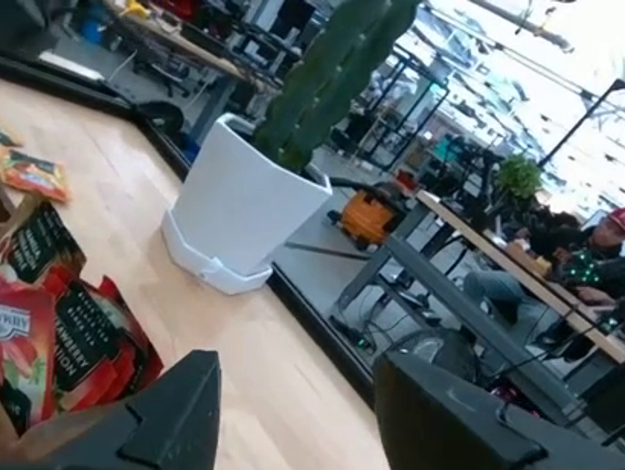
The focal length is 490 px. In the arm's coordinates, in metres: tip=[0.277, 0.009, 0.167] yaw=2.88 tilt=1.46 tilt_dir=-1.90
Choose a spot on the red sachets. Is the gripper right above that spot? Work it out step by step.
Red sachets: at (9, 336)
Going straight down, the gripper lands: below the picture
Error right in the picture ≈ -0.069 m
Error up in the picture ≈ 0.086 m
Picture right, in the arm's axes = (cos(yaw), sin(yaw)) = (cos(2.88), sin(2.88)) = (-0.966, 0.259)
Picture up, in the arm's axes = (-sin(yaw), cos(yaw)) = (-0.259, -0.966)
Move = error right × picture right + error up × picture up = -0.069 × (-0.966, 0.259) + 0.086 × (-0.259, -0.966) = (0.044, -0.101) m
New position = tip + move = (0.277, 0.009) + (0.044, -0.101) = (0.321, -0.092) m
Distance to move = √(0.044² + (-0.101)²) = 0.110 m
Lined up (within 0.02 m)? 0.110 ≥ 0.02, so no
